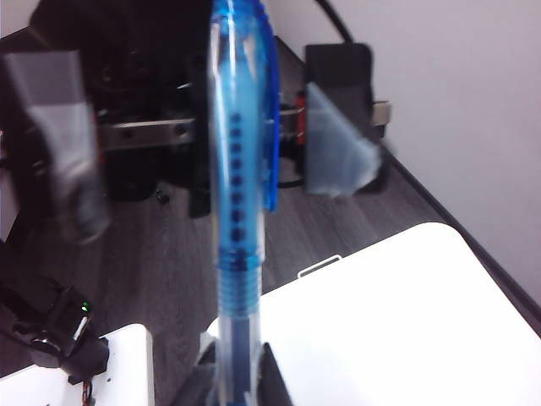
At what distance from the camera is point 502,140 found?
0.98 m

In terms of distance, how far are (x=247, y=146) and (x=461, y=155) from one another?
4.119ft

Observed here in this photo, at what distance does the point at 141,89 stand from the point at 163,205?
2006 mm

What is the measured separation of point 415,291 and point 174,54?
0.54m

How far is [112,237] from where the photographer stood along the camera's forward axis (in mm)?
2021

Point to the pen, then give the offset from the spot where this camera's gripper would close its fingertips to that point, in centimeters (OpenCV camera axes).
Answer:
(238, 339), offset (0.0, -0.4, -0.4)

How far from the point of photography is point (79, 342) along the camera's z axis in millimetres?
512

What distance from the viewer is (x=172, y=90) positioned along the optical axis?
0.17 meters

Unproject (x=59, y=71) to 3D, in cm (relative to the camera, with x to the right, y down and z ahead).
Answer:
(-7.9, -4.8, 14.1)

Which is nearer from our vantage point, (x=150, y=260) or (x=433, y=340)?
(x=433, y=340)

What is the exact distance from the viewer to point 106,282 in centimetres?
178.1

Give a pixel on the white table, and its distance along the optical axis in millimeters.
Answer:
(380, 321), 584 millimeters

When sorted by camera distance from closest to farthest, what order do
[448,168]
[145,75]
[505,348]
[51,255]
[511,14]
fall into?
[145,75]
[505,348]
[511,14]
[448,168]
[51,255]

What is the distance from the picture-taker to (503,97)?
2.988 ft

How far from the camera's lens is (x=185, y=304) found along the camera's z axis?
1.54 m

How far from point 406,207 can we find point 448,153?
0.37m

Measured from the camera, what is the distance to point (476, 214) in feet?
4.09

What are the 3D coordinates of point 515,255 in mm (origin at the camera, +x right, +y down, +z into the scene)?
(706, 157, 1136)

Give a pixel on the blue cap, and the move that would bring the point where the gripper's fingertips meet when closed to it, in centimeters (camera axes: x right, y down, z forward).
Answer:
(241, 101), offset (0.2, -5.9, -1.3)

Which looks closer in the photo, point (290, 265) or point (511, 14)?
point (511, 14)
